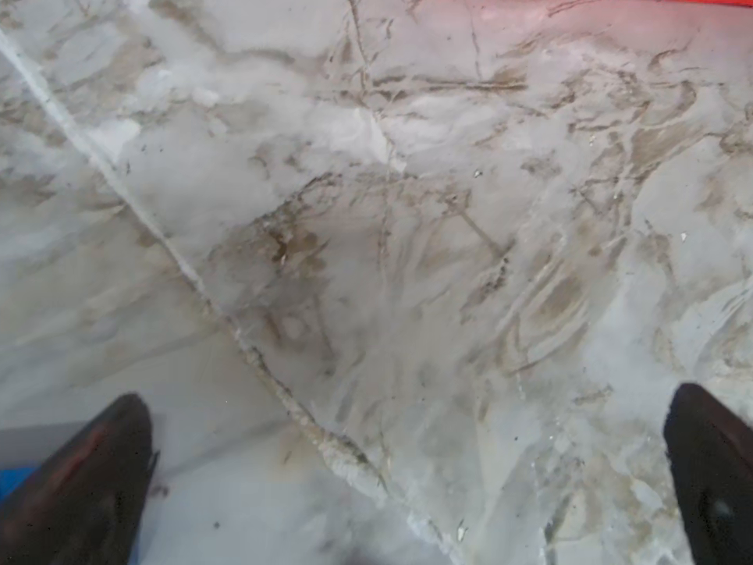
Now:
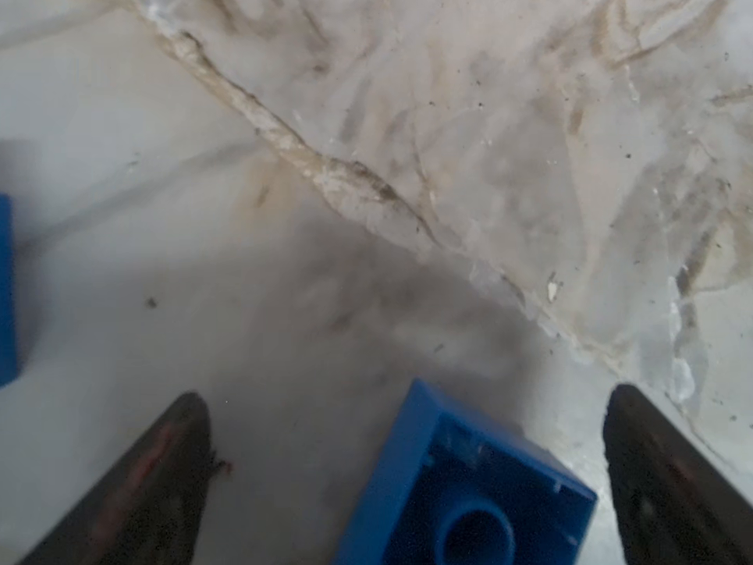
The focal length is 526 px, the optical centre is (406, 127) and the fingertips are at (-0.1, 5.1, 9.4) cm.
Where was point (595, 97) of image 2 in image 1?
[496, 396]
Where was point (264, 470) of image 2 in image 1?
out of view
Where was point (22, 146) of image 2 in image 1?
[159, 417]
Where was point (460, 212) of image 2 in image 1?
[406, 474]
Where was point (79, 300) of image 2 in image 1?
[178, 520]
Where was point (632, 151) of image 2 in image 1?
[518, 435]
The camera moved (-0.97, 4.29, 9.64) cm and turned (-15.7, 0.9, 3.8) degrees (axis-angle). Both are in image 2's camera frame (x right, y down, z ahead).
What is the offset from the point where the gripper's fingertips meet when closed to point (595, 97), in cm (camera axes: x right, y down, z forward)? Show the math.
In image 1: (496, 396)
Lens distortion: small, but non-square pixels can throw off triangulation
Depth by eye ≈ 12.7 cm
Right of the camera = (x - centre x) · depth / focal length = (595 - 406) · 12.7 / 526 = 4.6 cm
Down from the camera = (y - centre y) · depth / focal length = (97 - 127) · 12.7 / 526 = -0.7 cm
From the fingertips = (right, down, depth) - fingertips = (4.6, -0.7, 12.7) - (-0.1, 5.1, 9.4) = (4.7, -5.8, 3.3) cm
Between the fingers? no
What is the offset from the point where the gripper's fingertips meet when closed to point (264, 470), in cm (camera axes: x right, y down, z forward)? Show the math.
In image 1: out of view, so can't triangulate
Depth by eye ≈ 9.9 cm
Right of the camera ≈ -2.7 cm
Down from the camera ≈ 6.1 cm
From the fingertips = (right, down, depth) - fingertips = (-2.7, 6.1, 9.9) - (-0.1, 5.1, 9.4) = (-2.6, 1.0, 0.5) cm
Between the fingers? maybe
